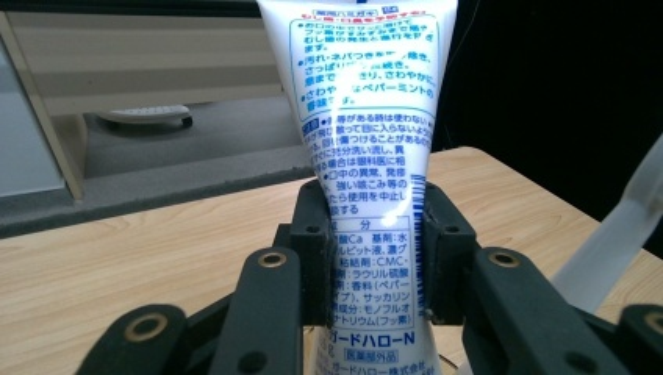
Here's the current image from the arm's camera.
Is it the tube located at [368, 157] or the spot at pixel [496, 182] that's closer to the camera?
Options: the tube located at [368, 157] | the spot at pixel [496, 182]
the tube located at [368, 157]
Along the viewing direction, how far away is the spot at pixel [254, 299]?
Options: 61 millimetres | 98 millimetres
61 millimetres
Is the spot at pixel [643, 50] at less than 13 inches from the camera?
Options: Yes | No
No
